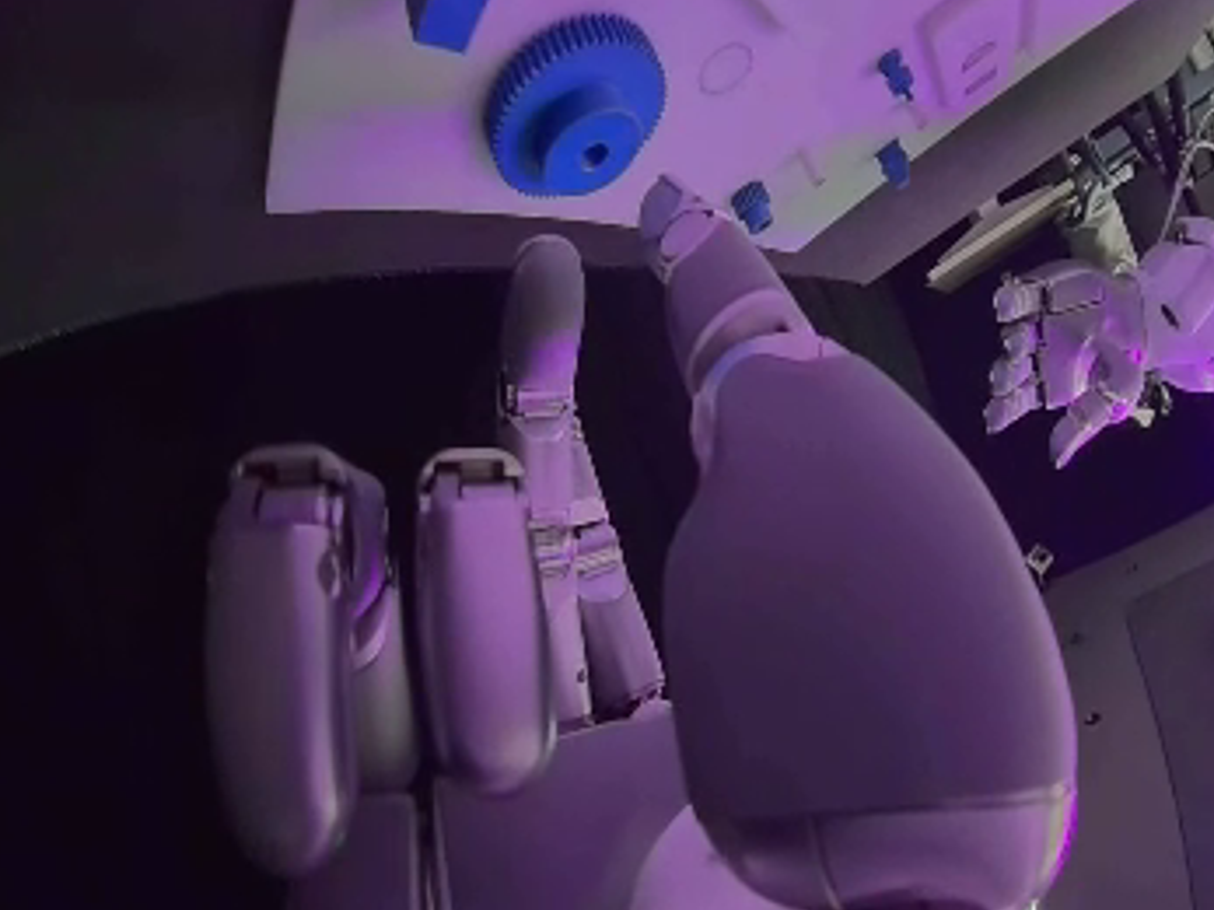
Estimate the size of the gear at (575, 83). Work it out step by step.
Physical size ≈ 4.7 cm
Edges: (575, 19), (575, 194)
Size in pixels = 194 - 19 = 175 px
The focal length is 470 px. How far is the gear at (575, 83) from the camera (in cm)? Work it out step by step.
Distance from the camera = focal length × physical size / size in pixels = 470 × 4.7 / 175 = 12.6 cm
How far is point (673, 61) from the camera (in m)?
0.146
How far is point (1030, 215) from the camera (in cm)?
121.9
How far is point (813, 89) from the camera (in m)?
0.195
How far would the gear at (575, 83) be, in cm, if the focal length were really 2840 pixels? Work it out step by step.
Distance from the camera = focal length × physical size / size in pixels = 2840 × 4.7 / 175 = 76.3 cm
